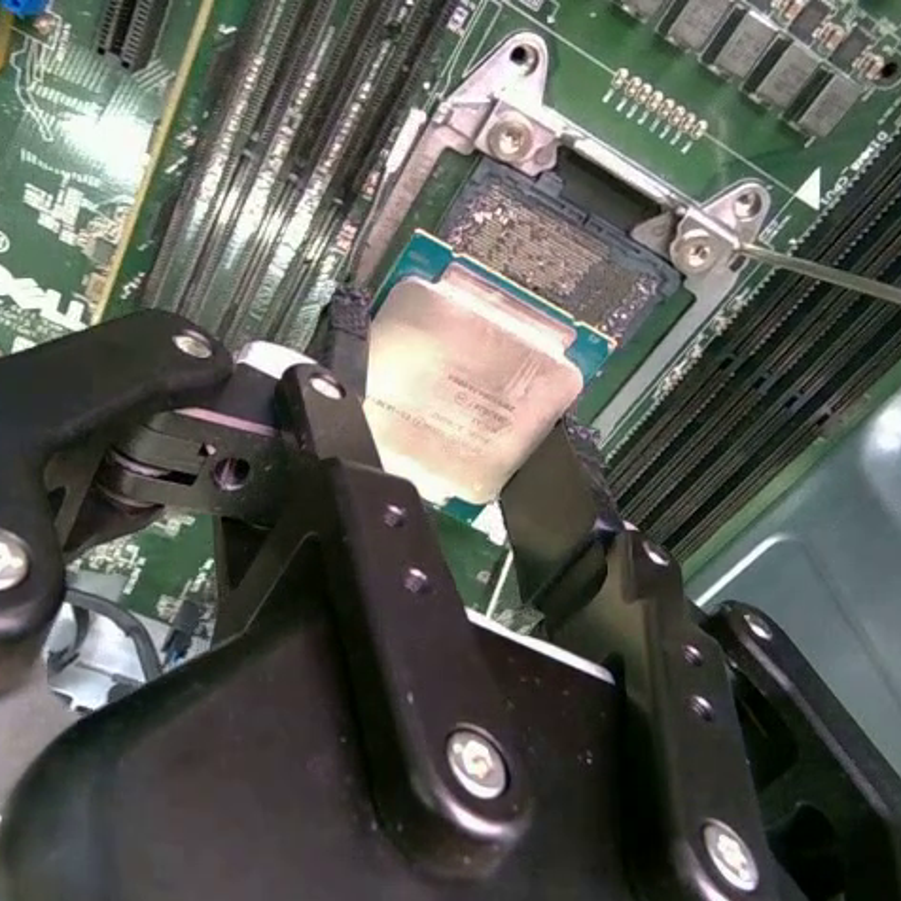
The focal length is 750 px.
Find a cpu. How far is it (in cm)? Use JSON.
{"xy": [474, 377], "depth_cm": 14.4}
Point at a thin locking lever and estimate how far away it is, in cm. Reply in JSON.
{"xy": [875, 290], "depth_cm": 12.3}
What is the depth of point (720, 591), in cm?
20.7
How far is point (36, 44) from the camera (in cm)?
14.5
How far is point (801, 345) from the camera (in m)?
0.171
